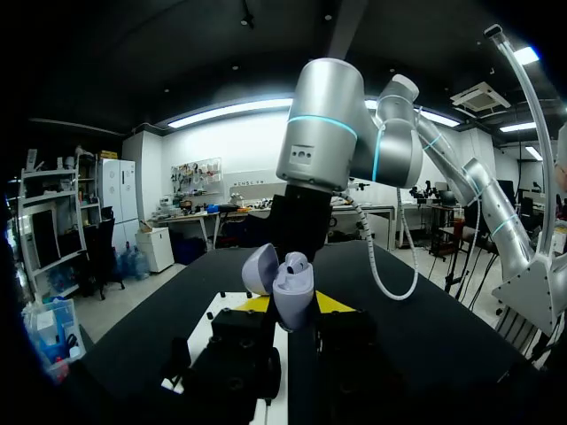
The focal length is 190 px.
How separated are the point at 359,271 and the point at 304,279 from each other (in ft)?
1.363

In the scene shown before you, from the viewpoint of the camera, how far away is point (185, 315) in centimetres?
29.1

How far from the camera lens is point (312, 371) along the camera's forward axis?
18.4 centimetres

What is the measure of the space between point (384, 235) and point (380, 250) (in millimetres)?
2591

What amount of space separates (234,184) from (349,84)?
3187 mm

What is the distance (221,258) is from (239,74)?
3.194m

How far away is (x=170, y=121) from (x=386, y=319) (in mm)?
3830

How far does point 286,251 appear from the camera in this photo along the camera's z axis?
0.756 feet

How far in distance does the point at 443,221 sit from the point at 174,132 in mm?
5833

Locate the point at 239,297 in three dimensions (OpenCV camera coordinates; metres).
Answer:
(-0.120, 0.158, 0.360)

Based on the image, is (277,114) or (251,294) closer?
(251,294)

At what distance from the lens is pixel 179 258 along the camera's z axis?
2.546 m

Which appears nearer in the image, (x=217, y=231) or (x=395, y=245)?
(x=217, y=231)

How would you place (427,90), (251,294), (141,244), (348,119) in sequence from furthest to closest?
(427,90), (141,244), (251,294), (348,119)

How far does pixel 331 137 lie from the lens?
0.638 ft

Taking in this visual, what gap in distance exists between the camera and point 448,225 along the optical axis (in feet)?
8.876

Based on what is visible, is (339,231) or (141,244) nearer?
(141,244)

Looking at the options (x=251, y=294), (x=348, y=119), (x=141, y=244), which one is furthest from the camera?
(x=141, y=244)

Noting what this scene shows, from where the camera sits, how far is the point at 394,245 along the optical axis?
2.760 metres

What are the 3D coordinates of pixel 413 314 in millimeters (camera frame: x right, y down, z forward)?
(212, 167, 261)

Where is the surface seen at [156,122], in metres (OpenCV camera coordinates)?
(-2.721, -1.948, 2.464)

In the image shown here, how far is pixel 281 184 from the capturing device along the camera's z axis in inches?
121.56

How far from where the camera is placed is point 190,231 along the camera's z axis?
3.041 meters
